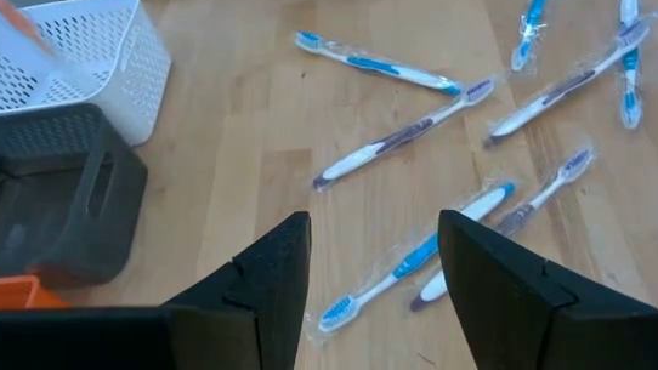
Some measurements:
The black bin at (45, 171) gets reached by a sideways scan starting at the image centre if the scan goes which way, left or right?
left
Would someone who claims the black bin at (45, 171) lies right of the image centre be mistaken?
yes
